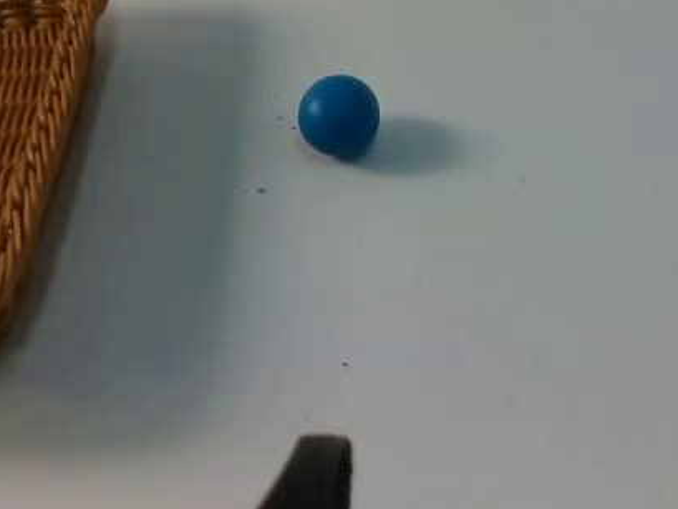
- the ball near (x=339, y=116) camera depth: 49.8 cm
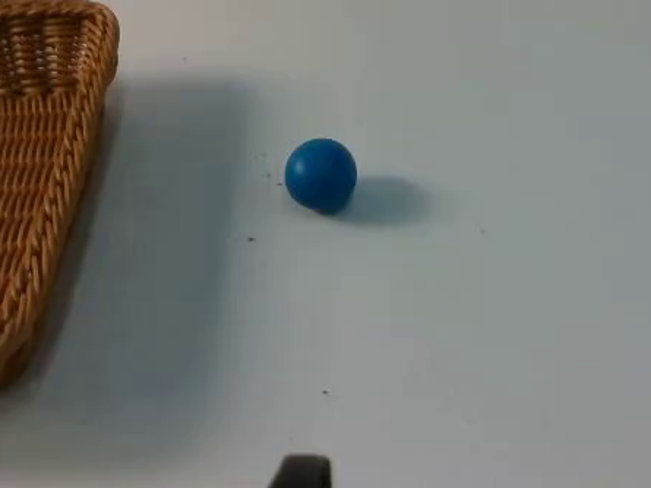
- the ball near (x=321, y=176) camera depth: 50.1 cm
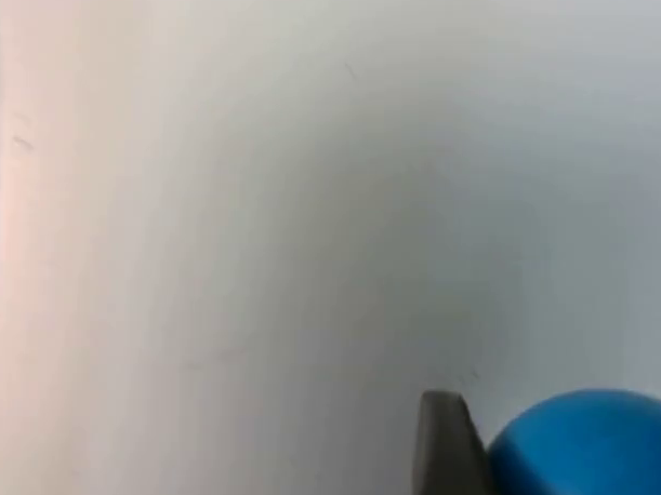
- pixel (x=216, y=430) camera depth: 24.5 cm
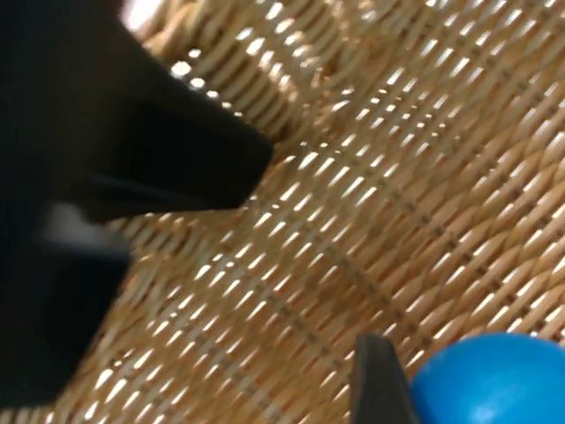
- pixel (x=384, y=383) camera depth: 9.3 cm
